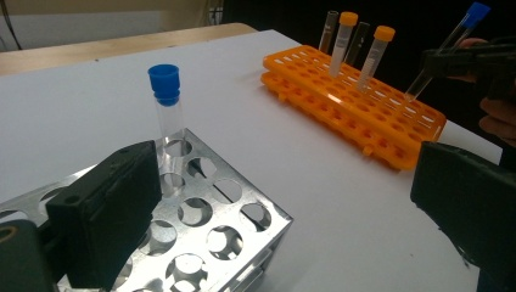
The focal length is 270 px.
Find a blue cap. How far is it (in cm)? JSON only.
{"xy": [163, 73], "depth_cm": 14.3}
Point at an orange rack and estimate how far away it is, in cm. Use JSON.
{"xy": [387, 124], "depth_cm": 30.8}
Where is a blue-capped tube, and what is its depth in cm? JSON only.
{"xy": [454, 39], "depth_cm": 29.1}
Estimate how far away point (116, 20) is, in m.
1.79
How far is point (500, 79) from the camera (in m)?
0.26
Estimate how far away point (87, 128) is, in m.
0.27
